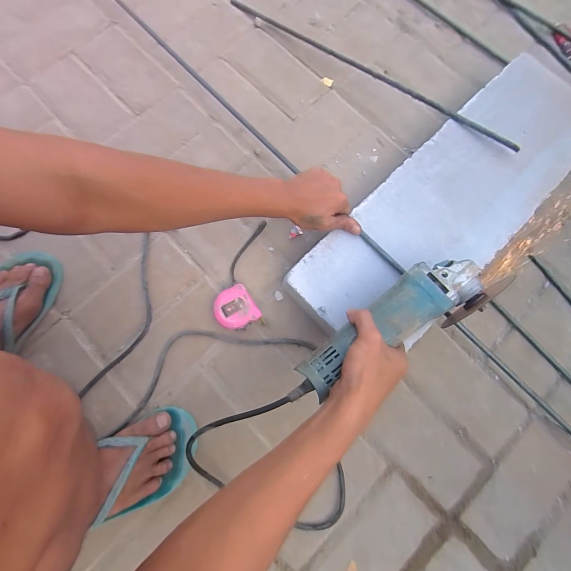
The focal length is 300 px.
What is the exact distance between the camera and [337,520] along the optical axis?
0.427m

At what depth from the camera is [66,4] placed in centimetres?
60.6

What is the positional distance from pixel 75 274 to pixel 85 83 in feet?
1.216

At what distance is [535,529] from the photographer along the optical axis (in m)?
0.436

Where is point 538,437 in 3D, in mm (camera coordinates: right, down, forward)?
(391, 235, 465)

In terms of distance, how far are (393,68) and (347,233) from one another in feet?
1.272

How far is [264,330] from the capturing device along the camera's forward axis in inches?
19.02

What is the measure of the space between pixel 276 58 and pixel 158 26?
24.0 centimetres

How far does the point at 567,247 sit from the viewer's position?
0.494m

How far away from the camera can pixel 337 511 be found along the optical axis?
426 mm

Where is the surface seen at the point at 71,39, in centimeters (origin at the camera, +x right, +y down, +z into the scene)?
(-41.9, -48.1, 58.8)

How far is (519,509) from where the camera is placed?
441 mm

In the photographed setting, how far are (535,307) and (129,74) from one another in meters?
0.828

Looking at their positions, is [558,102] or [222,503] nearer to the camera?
[222,503]

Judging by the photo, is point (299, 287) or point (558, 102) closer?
point (299, 287)

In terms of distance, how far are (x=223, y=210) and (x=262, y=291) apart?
0.637 feet

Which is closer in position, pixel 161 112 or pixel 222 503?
pixel 222 503

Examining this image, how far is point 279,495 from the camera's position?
0.833 ft

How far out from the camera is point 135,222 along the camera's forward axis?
0.926 ft

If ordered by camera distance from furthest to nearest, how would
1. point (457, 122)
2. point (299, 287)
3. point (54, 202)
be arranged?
point (457, 122), point (299, 287), point (54, 202)

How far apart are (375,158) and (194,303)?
40.5 cm

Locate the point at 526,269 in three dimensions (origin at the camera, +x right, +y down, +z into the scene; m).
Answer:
(0.400, -0.026, 0.499)

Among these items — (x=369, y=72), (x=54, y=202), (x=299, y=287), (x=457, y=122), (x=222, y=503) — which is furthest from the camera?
(x=369, y=72)
